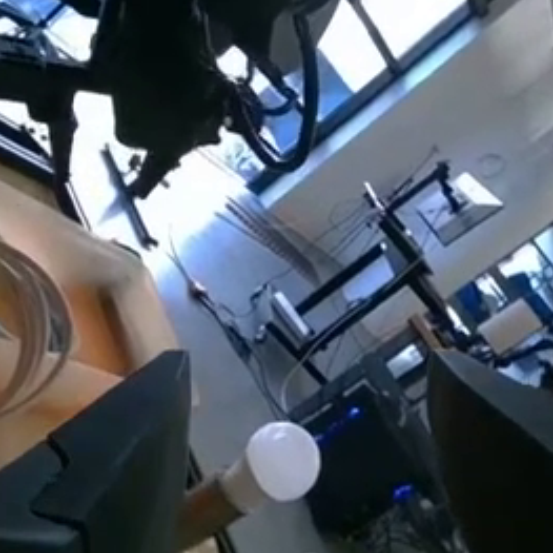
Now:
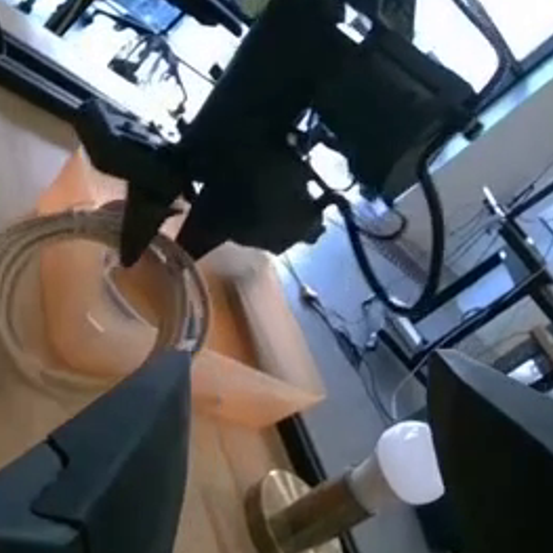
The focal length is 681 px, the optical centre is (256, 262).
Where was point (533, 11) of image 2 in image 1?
[411, 11]
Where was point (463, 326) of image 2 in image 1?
[348, 316]
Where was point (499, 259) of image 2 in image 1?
[380, 251]
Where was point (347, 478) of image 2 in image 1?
[220, 479]
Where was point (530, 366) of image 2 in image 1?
[411, 352]
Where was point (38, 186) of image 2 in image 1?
out of view
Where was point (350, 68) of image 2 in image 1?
moved
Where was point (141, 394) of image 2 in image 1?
on the gripper
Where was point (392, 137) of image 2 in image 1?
moved
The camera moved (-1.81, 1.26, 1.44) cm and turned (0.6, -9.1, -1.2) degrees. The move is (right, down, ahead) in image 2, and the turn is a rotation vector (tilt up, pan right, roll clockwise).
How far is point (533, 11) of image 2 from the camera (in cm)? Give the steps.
Same point in image 1: (411, 11)
Lens distortion: small
Corrected for the turn = (411, 11) rotated by (-0.6, 9.1, 1.2) degrees = (535, 11)
Disparity in x = 535 - 533 = 2 px, too small to triangulate
Estimated depth ≈ 445.6 cm
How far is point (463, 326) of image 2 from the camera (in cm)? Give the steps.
Same point in image 1: (348, 316)
Lens distortion: small
Corrected for the turn = (348, 316) rotated by (-0.6, 9.1, 1.2) degrees = (460, 328)
Disparity in x = 460 - 463 = -3 px, too small to triangulate
Estimated depth ≈ 350.8 cm
